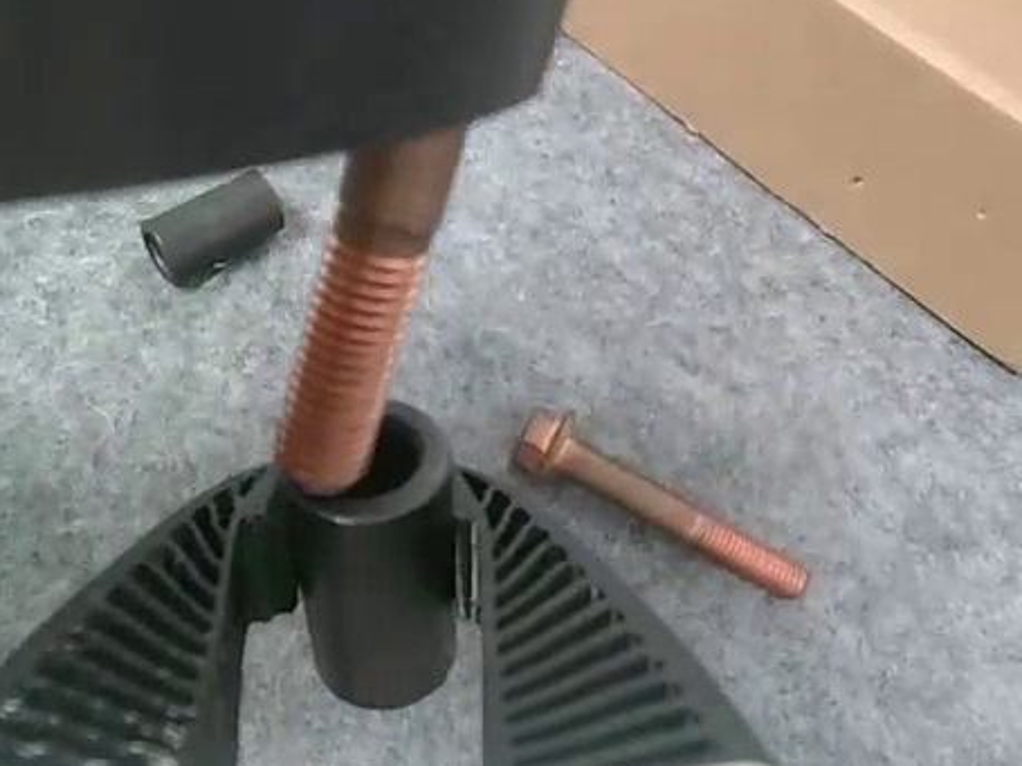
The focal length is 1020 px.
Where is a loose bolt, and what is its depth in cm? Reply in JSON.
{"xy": [657, 502], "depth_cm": 24.3}
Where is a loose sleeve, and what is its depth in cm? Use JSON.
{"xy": [210, 230], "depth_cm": 26.5}
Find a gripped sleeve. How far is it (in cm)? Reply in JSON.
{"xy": [367, 580], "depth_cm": 11.9}
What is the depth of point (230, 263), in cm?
27.6
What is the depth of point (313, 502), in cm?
11.6
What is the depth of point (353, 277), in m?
0.109
